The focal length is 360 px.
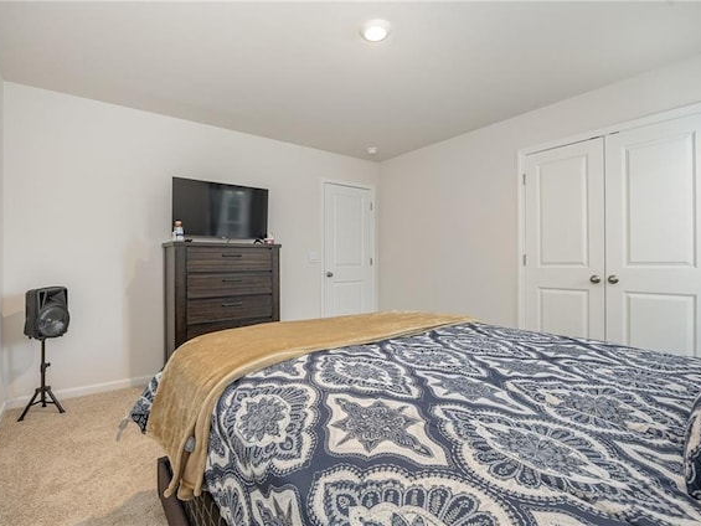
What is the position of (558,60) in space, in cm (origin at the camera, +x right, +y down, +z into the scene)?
(140, -137, 249)

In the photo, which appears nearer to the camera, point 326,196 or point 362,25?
point 362,25

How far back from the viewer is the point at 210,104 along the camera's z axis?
3034 mm

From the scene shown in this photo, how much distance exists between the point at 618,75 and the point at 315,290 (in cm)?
331

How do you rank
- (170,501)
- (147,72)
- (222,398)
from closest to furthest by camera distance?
(222,398)
(170,501)
(147,72)

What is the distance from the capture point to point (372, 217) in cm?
487

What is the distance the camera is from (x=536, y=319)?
3327 millimetres

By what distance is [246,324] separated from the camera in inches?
124

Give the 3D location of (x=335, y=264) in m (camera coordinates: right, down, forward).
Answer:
(-0.19, 0.02, 4.47)

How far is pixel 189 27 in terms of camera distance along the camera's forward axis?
2052mm

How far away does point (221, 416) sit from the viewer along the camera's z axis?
0.99m

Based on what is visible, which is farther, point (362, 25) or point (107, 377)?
point (107, 377)

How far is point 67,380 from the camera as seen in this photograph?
2826 mm

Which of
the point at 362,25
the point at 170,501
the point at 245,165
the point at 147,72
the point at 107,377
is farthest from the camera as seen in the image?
the point at 245,165

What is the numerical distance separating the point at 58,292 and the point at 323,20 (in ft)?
8.33

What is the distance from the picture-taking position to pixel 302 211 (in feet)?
13.7

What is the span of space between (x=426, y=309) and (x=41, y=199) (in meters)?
3.73

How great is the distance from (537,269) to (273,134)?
291cm

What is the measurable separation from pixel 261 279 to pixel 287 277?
790mm

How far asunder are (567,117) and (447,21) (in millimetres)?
1665

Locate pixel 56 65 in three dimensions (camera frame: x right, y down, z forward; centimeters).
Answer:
(-200, -135, 241)

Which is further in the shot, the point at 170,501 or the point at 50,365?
the point at 50,365

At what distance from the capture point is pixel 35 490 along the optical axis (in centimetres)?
167
